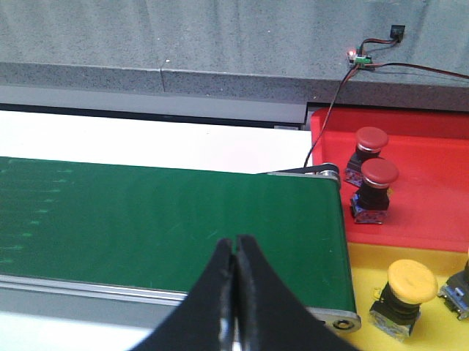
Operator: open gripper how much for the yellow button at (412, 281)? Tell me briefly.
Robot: The yellow button at (412, 281) measures 0.036 metres across.
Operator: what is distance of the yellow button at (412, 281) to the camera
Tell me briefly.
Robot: The distance between the lens and the yellow button at (412, 281) is 0.292 metres.
